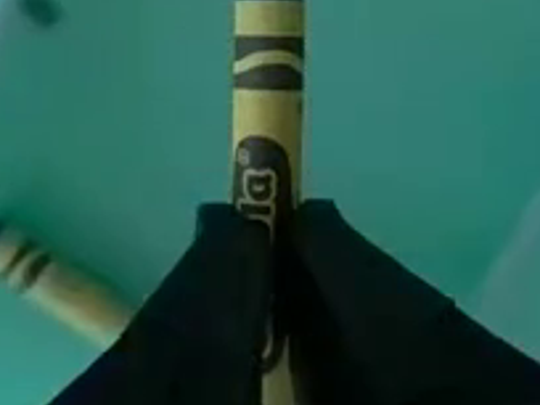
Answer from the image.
(1) Distance, the spot at pixel (348, 93) to the spot at pixel (477, 6), in cm?
Solution: About 2.8cm
(2) In the actual world, the spot at pixel (88, 131) is how far from the spot at pixel (226, 109), in cm?
Solution: About 2.7cm
(3) What depth would a depth sensor at the camera report for the spot at pixel (191, 387), in cm?
Solution: About 6.3cm
(4) What's the 3D distance the spot at pixel (528, 300) to the spot at pixel (191, 387), in cm?
Solution: About 12.8cm
(5) Camera-to-spot at pixel (528, 300) range, in cm?
Solution: About 17.9cm
